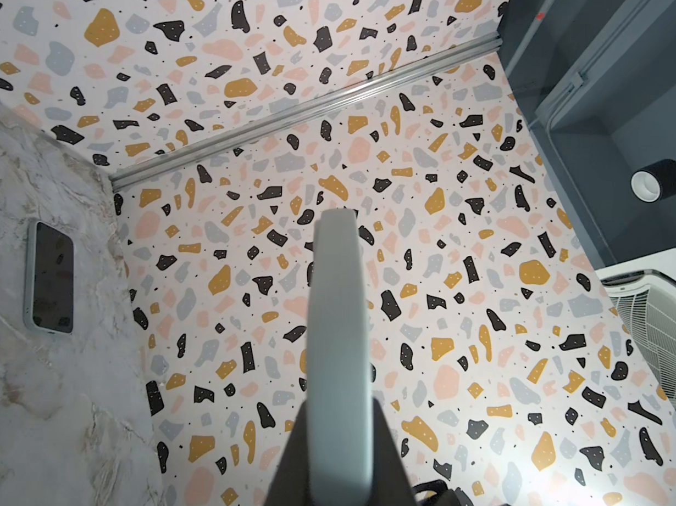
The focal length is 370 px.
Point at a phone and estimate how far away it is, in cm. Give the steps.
Position in the image: (51, 248)
Edge pixels: (48, 225), (48, 332)
Span in the image = 332 - 225 = 107 px
Actual span ~ 14.6 cm
Depth = focal length * actual span / span in the image = 370 * 14.6 / 107 = 50.5 cm
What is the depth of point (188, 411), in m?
0.724
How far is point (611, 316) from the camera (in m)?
0.785
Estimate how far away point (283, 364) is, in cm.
75.1
